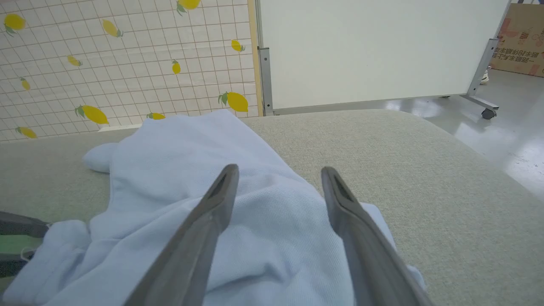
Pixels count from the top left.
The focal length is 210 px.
the point at (408, 54) z-depth: 96.5 cm
camera depth of the point at (114, 48): 71.1 cm
farther from viewpoint the point at (447, 97) vs the point at (497, 245): the point at (447, 97)
the point at (212, 238) z distance from camera: 7.6 cm
